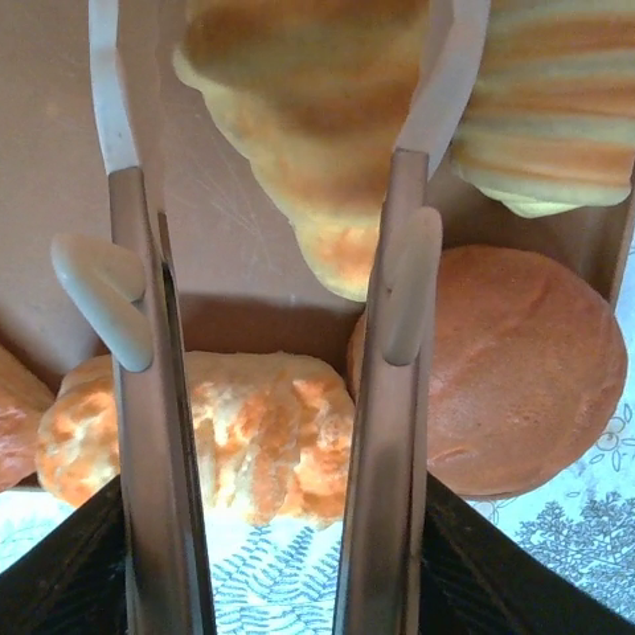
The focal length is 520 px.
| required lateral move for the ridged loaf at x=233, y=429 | left |
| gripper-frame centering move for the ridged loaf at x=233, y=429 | 0.011 m left, 0.035 m down |
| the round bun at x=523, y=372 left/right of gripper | right |
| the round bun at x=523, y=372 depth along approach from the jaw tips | 0.064 m |
